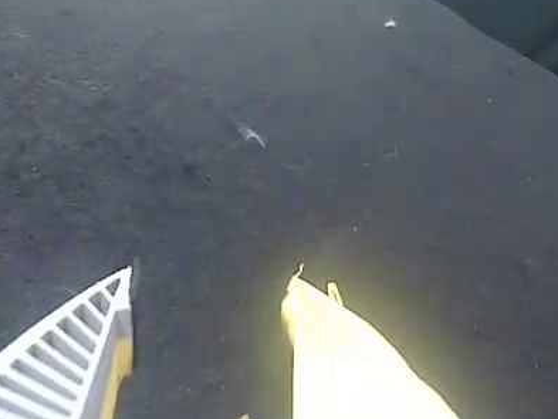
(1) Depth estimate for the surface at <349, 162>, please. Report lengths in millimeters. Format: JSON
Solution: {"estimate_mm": 299}
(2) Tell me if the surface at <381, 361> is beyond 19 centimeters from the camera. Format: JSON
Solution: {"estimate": false}
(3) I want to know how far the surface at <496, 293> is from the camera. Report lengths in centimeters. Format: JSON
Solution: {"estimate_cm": 27.9}
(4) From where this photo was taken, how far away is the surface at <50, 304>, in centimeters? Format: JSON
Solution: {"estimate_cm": 20.3}
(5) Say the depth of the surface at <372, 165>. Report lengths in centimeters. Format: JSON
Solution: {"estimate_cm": 30.3}
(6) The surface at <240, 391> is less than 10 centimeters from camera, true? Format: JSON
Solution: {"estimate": false}
